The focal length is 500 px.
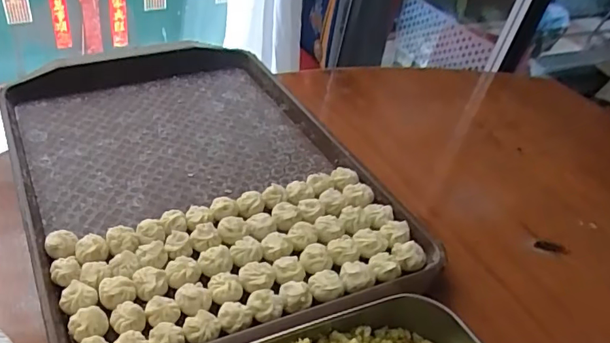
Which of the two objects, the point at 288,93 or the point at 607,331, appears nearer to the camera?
the point at 607,331

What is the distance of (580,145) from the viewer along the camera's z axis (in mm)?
603

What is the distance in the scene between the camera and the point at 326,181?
0.46m

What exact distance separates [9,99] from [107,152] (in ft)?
0.47

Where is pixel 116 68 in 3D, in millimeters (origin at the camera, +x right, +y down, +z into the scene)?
(-224, -122, 571)

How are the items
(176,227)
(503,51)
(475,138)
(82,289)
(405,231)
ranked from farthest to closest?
1. (503,51)
2. (475,138)
3. (405,231)
4. (176,227)
5. (82,289)

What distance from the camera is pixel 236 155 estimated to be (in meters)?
0.50

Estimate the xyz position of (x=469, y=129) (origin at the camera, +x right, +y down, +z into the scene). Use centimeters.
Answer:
(17.7, -4.4, 63.0)

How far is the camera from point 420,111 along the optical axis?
0.65 m

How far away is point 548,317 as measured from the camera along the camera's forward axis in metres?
0.41

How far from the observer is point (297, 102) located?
1.870ft

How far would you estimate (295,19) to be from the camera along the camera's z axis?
48.08 inches

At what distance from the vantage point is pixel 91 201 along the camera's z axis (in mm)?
411

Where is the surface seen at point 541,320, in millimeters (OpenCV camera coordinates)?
(168, 112, 407)

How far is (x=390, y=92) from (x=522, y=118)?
14.6 centimetres

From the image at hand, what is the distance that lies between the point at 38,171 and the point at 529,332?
1.392 feet

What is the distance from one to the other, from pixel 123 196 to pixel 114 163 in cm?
5.2

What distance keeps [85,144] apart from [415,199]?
1.159 ft

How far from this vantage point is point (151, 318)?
32.0 centimetres

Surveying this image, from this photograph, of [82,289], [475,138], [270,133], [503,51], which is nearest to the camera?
[82,289]

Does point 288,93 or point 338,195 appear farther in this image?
point 288,93

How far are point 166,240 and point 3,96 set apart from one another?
27.4 centimetres

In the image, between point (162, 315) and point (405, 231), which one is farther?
point (405, 231)
